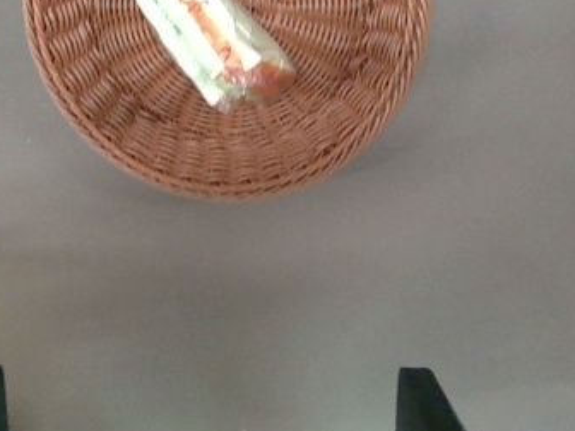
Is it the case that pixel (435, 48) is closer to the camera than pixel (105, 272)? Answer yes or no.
Yes

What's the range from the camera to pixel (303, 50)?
Roughly 20.5 inches

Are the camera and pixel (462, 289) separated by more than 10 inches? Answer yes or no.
Yes

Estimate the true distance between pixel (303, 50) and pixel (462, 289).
Roughly 10.5 inches

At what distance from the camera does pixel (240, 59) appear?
Roughly 16.3 inches

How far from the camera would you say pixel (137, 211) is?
Roughly 23.2 inches

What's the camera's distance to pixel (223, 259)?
Roughly 23.9 inches

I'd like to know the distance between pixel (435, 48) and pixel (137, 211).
Roughly 11.4 inches

